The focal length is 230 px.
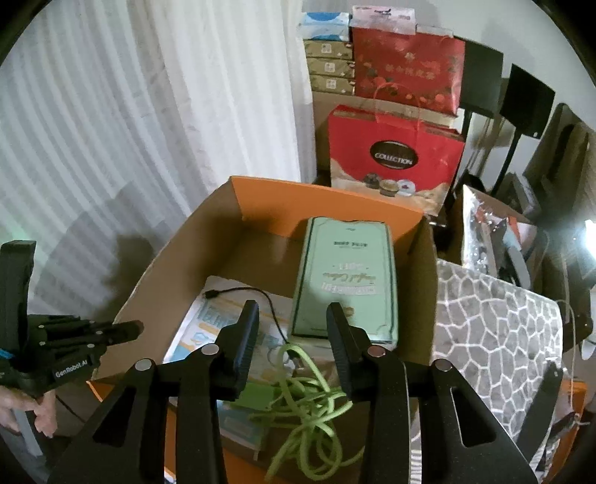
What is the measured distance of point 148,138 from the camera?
255 mm

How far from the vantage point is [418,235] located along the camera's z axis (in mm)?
215

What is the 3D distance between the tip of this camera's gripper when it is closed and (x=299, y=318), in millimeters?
44

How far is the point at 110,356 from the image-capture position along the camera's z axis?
155 mm

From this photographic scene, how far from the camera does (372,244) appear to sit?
0.201m

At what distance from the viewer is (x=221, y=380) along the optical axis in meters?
0.064

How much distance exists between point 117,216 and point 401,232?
43.9 cm

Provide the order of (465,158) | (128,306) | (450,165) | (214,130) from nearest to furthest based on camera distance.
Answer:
(128,306) < (214,130) < (450,165) < (465,158)

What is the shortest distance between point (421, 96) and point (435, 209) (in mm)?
307

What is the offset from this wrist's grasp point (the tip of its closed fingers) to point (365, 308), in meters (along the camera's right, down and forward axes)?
(0.055, 0.010, 0.036)

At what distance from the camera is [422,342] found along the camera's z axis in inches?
5.57

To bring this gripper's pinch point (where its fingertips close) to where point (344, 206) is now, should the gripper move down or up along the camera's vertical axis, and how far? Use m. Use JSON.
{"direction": "up", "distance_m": 0.080}

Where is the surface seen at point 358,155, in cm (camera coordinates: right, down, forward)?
(16.3, -22.6, 51.8)

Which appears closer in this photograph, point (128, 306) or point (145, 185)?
point (128, 306)

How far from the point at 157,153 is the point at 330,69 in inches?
18.77

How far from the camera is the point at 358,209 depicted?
9.21 inches

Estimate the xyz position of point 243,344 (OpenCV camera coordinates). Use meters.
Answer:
(-0.019, 0.037, 0.079)

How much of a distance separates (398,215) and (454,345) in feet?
0.547

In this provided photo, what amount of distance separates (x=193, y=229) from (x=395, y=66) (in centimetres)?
55.4

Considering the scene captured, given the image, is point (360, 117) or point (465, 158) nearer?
point (360, 117)

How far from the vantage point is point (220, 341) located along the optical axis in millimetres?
81

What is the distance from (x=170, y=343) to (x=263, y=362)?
0.394ft

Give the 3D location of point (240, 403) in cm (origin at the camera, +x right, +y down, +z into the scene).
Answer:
(-4.7, 14.1, 16.8)

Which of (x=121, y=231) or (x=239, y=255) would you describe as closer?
(x=239, y=255)

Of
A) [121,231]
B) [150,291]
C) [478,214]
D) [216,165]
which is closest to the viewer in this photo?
[150,291]

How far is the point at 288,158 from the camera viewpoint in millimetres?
459

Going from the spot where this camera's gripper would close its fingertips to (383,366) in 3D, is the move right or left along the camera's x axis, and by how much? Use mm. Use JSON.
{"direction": "right", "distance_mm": 30}
